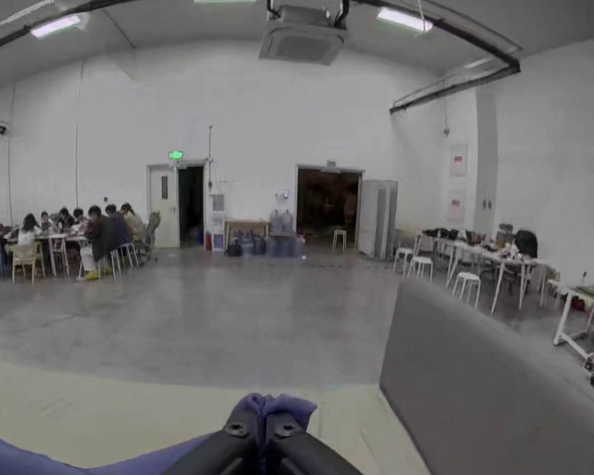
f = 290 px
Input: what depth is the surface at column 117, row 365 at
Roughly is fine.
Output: The depth of the surface at column 117, row 365 is 182 centimetres.
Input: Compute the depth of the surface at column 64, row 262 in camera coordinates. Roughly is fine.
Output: From where the picture was taken, the surface at column 64, row 262 is about 400 centimetres away.
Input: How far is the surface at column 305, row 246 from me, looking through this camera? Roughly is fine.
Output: From the viewpoint of this photo, the surface at column 305, row 246 is 755 centimetres away.
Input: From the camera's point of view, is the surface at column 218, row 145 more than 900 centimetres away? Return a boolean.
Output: False
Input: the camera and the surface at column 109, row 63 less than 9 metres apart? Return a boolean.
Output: True
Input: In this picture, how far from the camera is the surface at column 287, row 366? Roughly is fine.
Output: The distance from the camera to the surface at column 287, row 366 is 214 centimetres.
